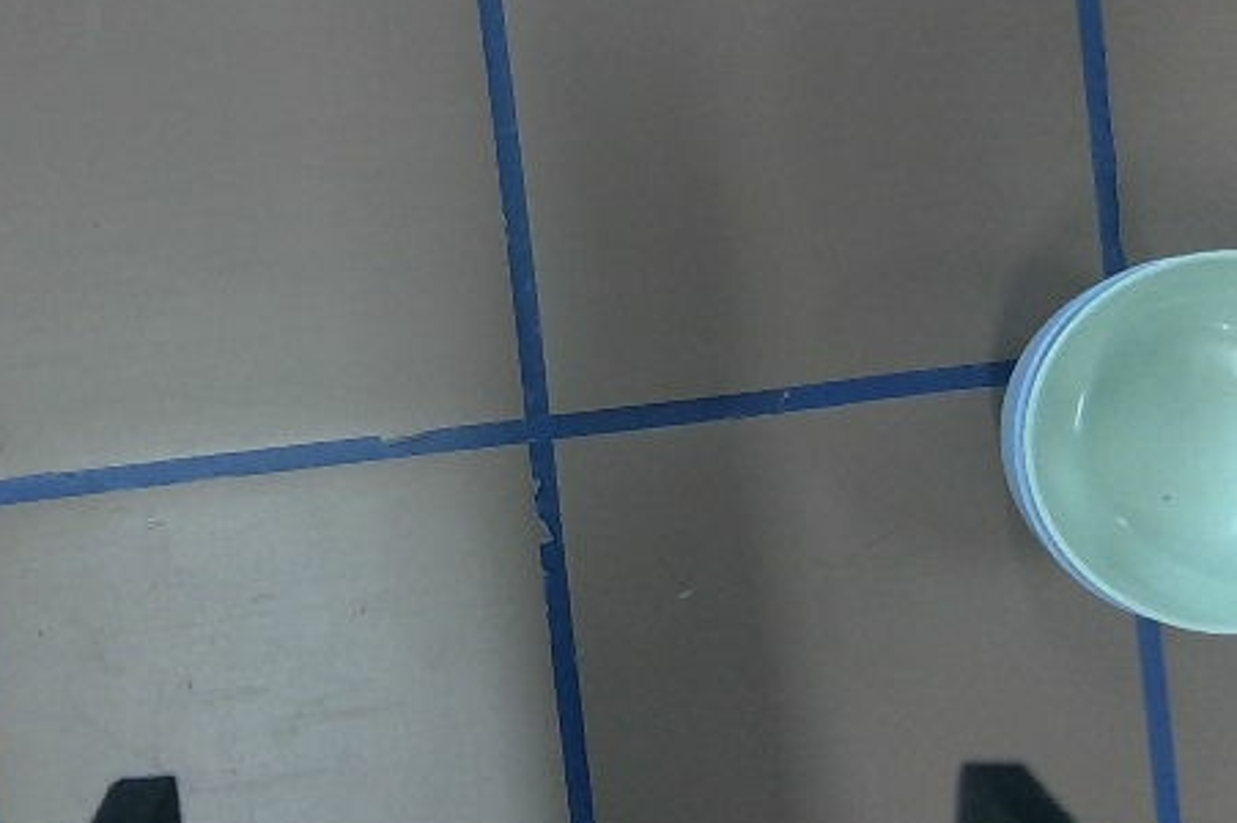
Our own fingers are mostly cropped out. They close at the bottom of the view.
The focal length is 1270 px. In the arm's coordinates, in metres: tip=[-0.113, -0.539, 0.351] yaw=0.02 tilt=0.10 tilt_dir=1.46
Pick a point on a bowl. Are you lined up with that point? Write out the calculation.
Bowl: at (1172, 399)
Spot straight below the gripper: (483, 477)
Error right in the picture ≈ 0.281 m
Error up in the picture ≈ 0.027 m
Picture right, in the arm's axes = (cos(yaw), sin(yaw)) = (cos(0.02), sin(0.02)) = (1.000, 0.020)
Picture up, in the arm's axes = (-sin(yaw), cos(yaw)) = (-0.020, 1.000)
Move = error right * picture right + error up * picture up = 0.281 * (1.000, 0.020) + 0.027 * (-0.020, 1.000) = (0.280, 0.033) m
New position = tip + move = (-0.113, -0.539) + (0.280, 0.033) = (0.167, -0.506) m
Distance to move = sqrt(0.280^2 + 0.033^2) = 0.282 m
Lined up (within 0.02 m)? 0.282 >= 0.02, so no
